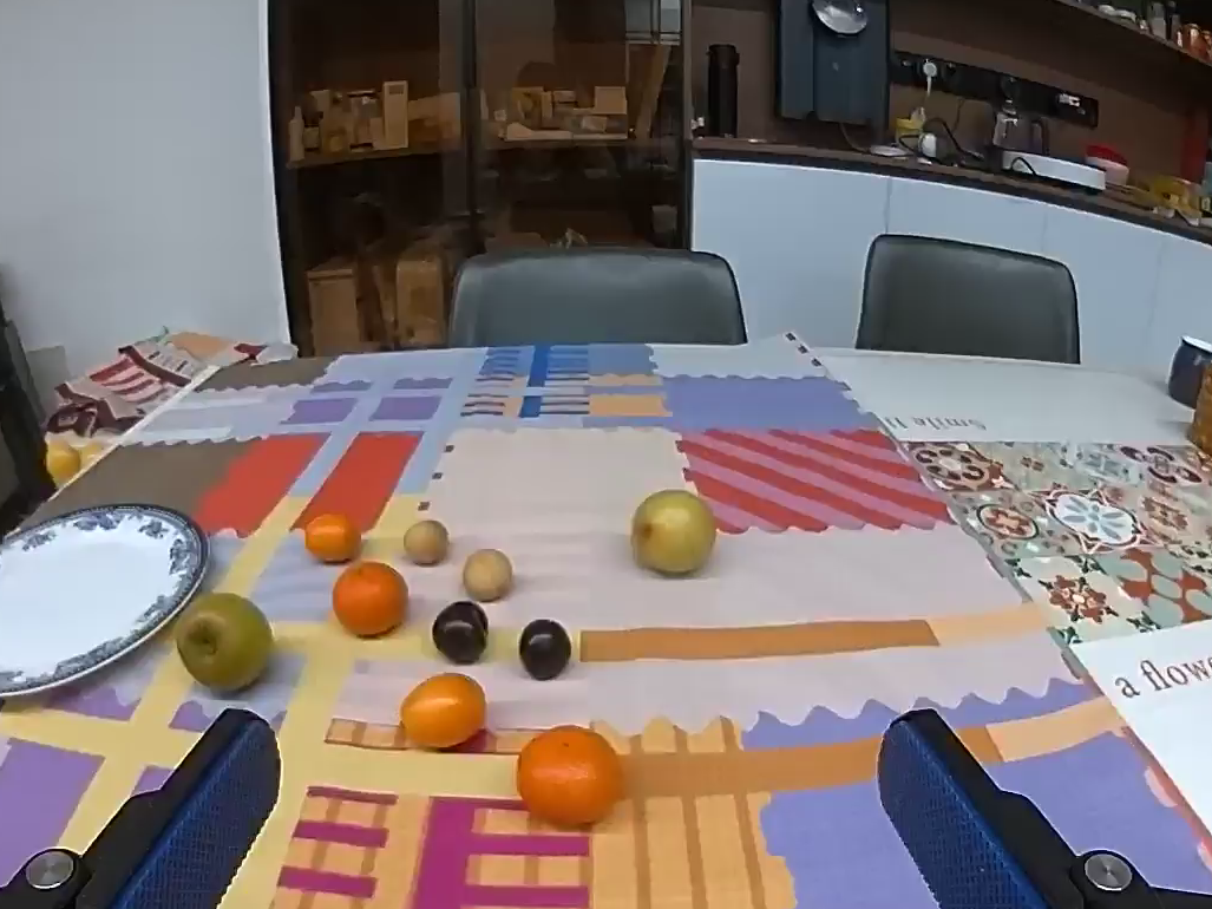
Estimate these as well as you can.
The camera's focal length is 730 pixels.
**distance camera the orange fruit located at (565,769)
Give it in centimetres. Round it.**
25

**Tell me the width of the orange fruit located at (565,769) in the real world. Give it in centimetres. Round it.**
4

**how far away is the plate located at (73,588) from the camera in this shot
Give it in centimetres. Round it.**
39

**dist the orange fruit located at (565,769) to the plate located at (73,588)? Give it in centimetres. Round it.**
35

